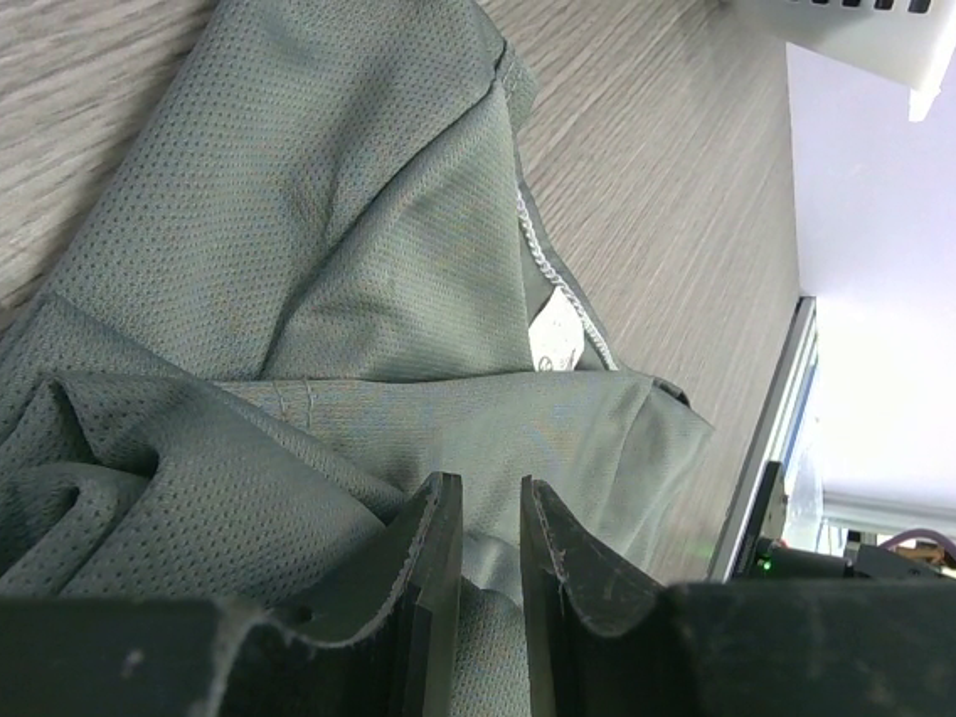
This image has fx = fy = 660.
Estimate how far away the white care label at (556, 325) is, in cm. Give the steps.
Real size ≈ 2.6 cm
Edges: (556, 288), (556, 369)
Size in the image = 369 - 288 = 81 px
Depth = focal length * real size / size in the image = 660 * 2.6 / 81 = 21.2 cm
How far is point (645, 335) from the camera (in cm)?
28.8
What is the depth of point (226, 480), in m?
0.100
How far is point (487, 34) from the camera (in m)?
0.163
